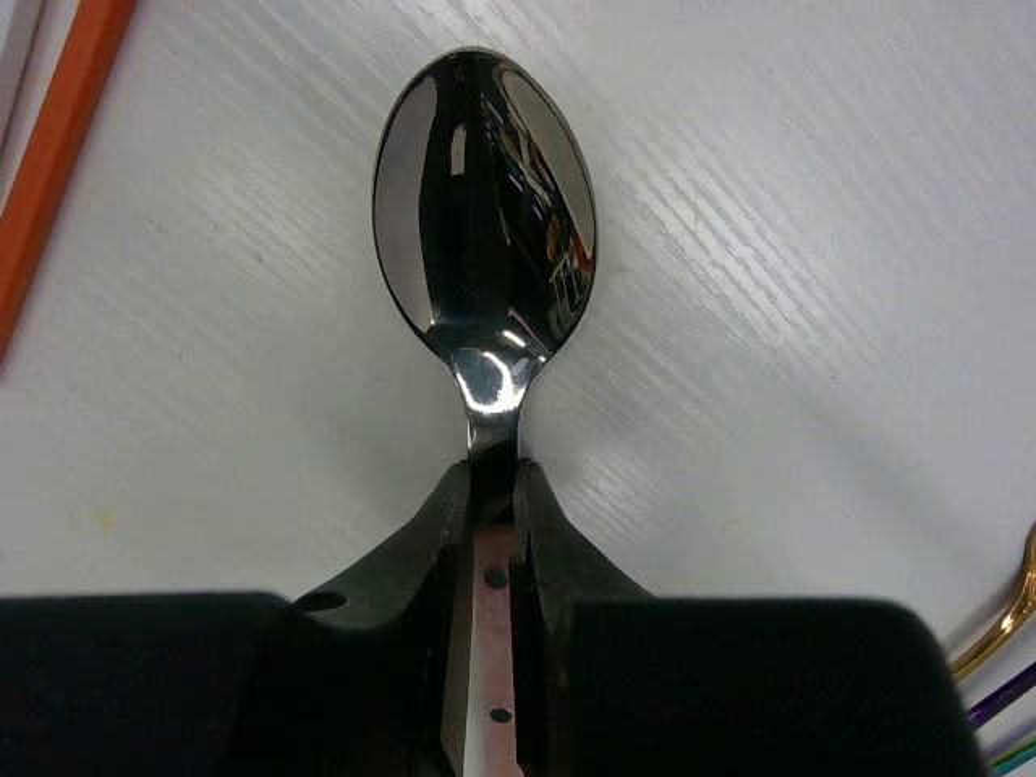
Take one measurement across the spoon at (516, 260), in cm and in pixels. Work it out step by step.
True span ≈ 4.1 cm
Opposite edges: (398, 307), (595, 229)
Span in pixels = √((595 − 398)² + (307 − 229)²) = 212 px
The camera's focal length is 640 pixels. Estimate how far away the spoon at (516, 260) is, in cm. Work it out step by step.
Depth = focal length × true span / span in pixels = 640 × 4.1 / 212 = 12.4 cm
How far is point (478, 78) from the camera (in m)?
0.109
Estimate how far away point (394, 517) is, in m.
0.155
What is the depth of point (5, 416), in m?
0.146
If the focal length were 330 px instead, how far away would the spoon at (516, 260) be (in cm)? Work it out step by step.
Depth = focal length × true span / span in pixels = 330 × 4.1 / 212 = 6.4 cm
